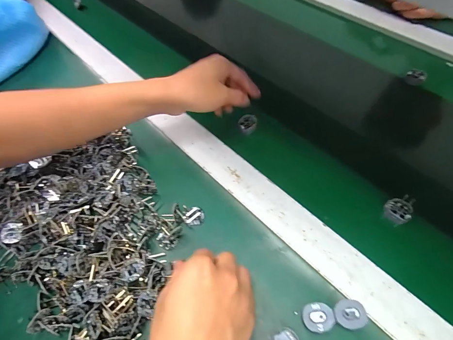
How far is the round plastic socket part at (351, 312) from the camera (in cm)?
28.2
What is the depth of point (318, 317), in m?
0.28
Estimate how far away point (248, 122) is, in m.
0.44
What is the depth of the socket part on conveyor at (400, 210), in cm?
35.0
